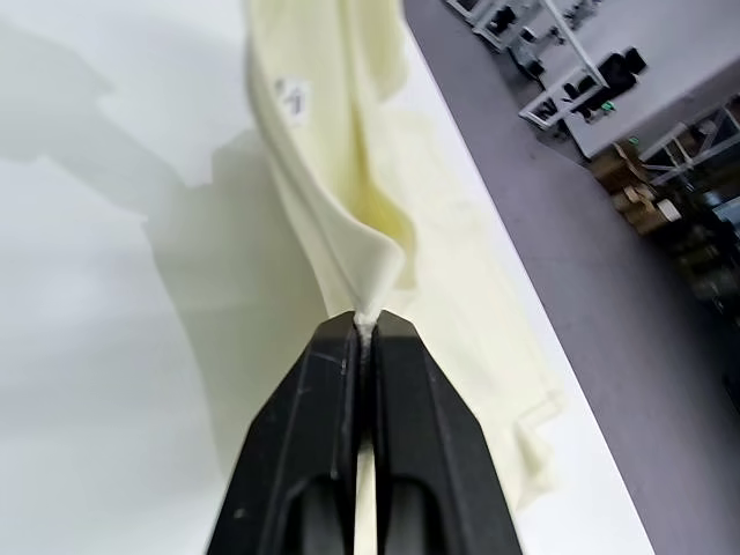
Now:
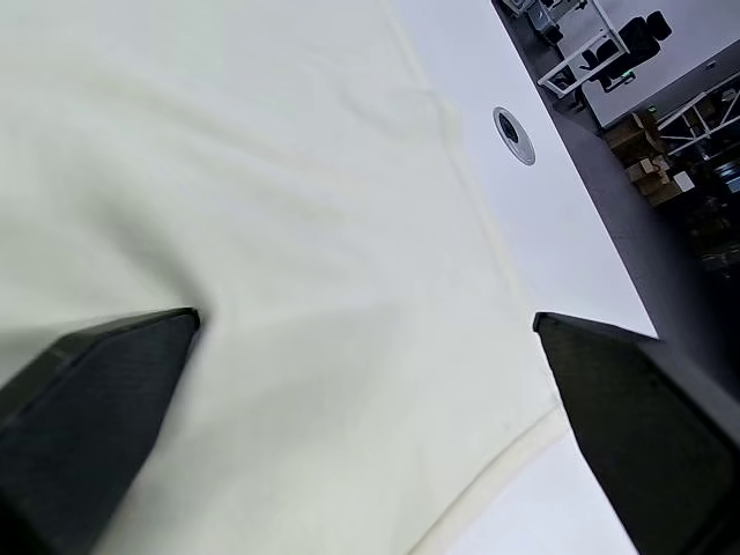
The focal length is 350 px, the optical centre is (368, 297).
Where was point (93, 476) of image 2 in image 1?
on the gripper
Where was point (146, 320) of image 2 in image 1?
on the gripper
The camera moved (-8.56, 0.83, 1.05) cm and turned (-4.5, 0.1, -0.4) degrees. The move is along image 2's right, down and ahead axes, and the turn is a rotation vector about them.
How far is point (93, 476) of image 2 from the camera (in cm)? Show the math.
In image 1: it moves with the camera, so can't triangulate
Estimated depth ≈ 6.3 cm
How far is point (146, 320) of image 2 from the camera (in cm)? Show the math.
In image 1: it moves with the camera, so can't triangulate
Estimated depth ≈ 7.6 cm
